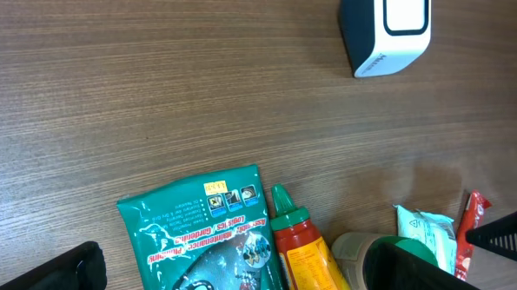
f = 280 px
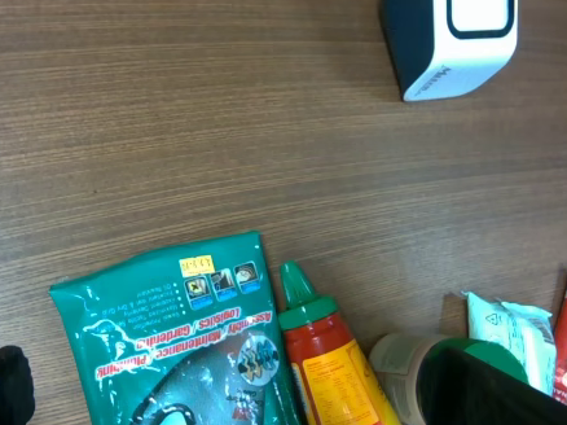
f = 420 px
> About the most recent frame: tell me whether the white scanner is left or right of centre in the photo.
right
